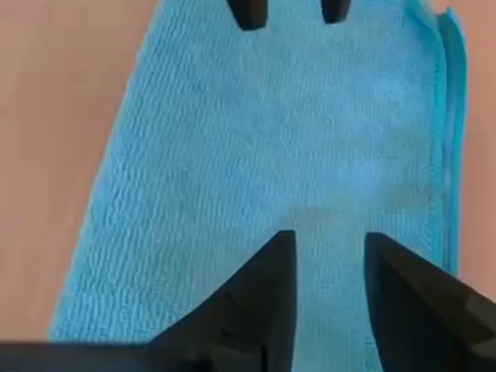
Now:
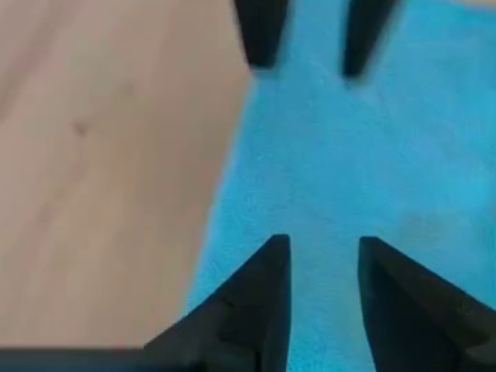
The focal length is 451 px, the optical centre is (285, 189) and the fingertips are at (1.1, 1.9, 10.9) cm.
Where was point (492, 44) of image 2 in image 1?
[386, 30]
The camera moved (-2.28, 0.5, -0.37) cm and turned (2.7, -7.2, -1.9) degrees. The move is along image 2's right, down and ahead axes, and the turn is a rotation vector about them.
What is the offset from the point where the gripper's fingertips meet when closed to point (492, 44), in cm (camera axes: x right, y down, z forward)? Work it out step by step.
In image 1: (386, 30)
Lens distortion: small
With the camera's turn undone = (386, 30) rotated by (-2.7, 7.2, 1.9) degrees = (451, 53)
Parallax in x = 451 - 492 = -41 px
Pixels from centre = 451 - 285 = 166 px
Depth = (focal length * move right - pixels from centre * move ahead) / parallax = (451 * (-2.28) - 166 * (-0.37)) / (-41) = (-1028.28 - (-61.42)) / (-41) = -966.86 / (-41) = 23.6 cm
Right of the camera ≈ 11.0 cm
Down from the camera ≈ -7.6 cm
From the fingertips = (right, down, depth) - fingertips = (11.0, -7.6, 23.6) - (1.1, 1.9, 10.9) = (9.9, -9.5, 12.7) cm
If I closed now, would that point be between the fingertips? no
